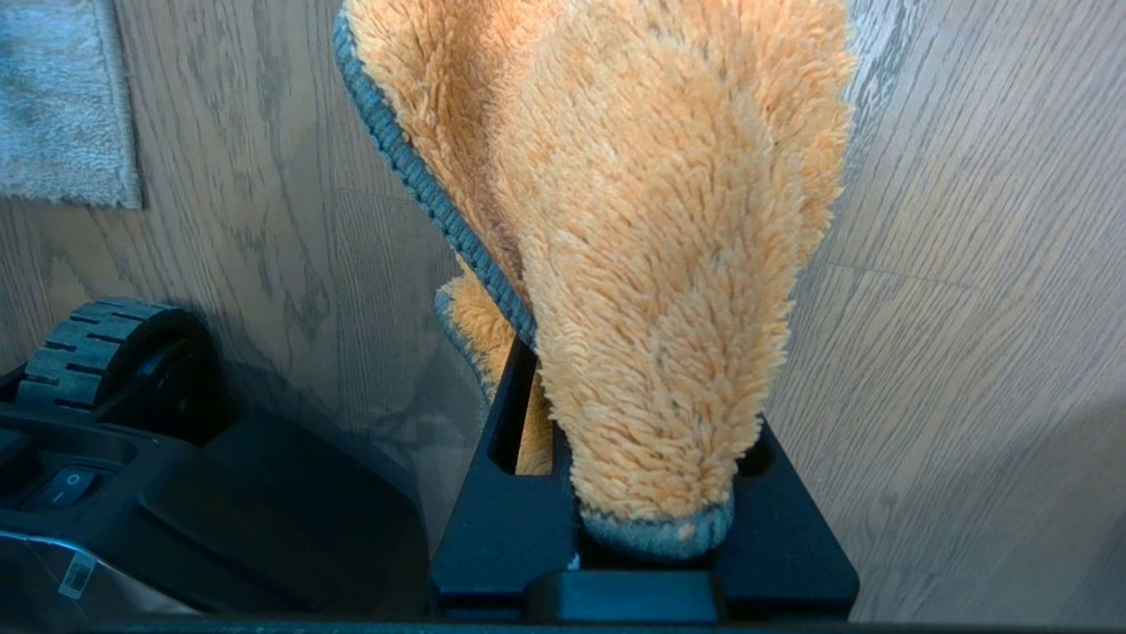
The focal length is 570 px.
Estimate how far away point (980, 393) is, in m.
0.436
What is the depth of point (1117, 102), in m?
0.345
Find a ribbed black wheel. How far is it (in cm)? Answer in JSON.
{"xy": [115, 331], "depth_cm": 38.6}
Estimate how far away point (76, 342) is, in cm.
37.6
